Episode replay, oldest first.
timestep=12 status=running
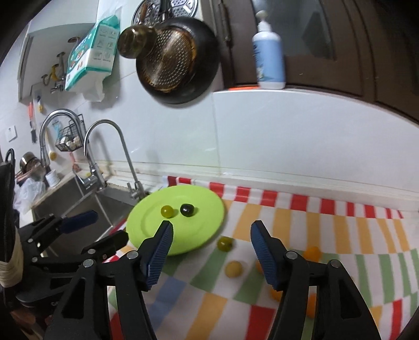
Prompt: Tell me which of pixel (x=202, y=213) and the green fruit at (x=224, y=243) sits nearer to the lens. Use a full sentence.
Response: Between the green fruit at (x=224, y=243) and pixel (x=202, y=213), the nearer to the camera turns out to be the green fruit at (x=224, y=243).

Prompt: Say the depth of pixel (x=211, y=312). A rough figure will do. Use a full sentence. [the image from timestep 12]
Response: The camera is separated from pixel (x=211, y=312) by 0.17 meters.

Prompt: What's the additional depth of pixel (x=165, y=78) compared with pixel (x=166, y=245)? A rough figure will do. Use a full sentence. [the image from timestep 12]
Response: The extra depth of pixel (x=165, y=78) over pixel (x=166, y=245) is 0.19 meters.

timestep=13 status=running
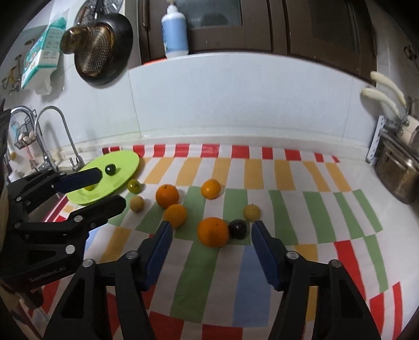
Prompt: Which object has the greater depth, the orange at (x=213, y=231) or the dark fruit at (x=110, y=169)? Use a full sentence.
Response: Of the orange at (x=213, y=231) and the dark fruit at (x=110, y=169), the more distant from the viewpoint is the dark fruit.

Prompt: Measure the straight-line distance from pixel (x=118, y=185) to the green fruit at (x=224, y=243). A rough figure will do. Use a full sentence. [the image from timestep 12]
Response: The vector from pixel (x=118, y=185) to the green fruit at (x=224, y=243) has a length of 0.47 meters.

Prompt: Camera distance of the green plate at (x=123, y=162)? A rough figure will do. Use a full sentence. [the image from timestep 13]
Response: Measured from the camera, the green plate at (x=123, y=162) is 0.38 meters away.

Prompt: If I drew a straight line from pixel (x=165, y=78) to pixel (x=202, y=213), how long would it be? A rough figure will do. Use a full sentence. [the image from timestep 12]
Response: The Euclidean distance from pixel (x=165, y=78) to pixel (x=202, y=213) measures 0.31 meters.

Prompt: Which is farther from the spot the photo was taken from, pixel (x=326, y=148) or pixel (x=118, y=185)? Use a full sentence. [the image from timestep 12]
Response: Measured from the camera, the farther of pixel (x=326, y=148) and pixel (x=118, y=185) is pixel (x=118, y=185).

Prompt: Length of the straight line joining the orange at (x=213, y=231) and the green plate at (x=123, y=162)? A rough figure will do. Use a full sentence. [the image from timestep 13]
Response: Between the orange at (x=213, y=231) and the green plate at (x=123, y=162), the distance is 0.33 meters.

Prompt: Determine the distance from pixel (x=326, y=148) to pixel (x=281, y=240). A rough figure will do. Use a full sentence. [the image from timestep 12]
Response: The estimated distance from pixel (x=281, y=240) to pixel (x=326, y=148) is 0.21 meters.

